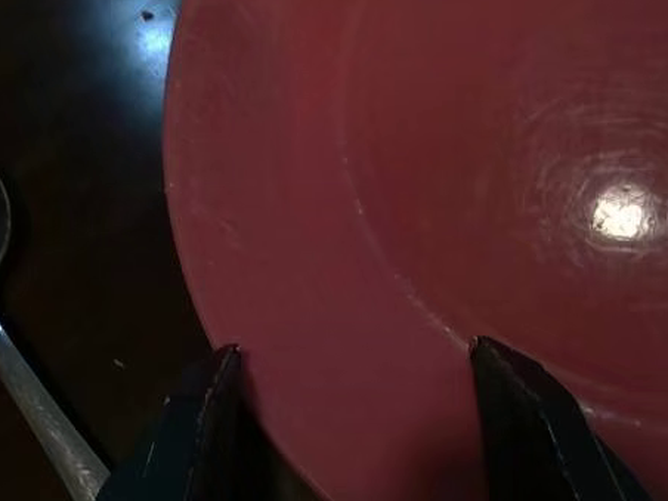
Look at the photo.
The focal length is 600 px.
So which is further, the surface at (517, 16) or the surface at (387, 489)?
surface at (517, 16)
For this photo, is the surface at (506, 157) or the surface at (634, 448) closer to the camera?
surface at (634, 448)
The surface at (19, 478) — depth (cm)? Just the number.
11.3
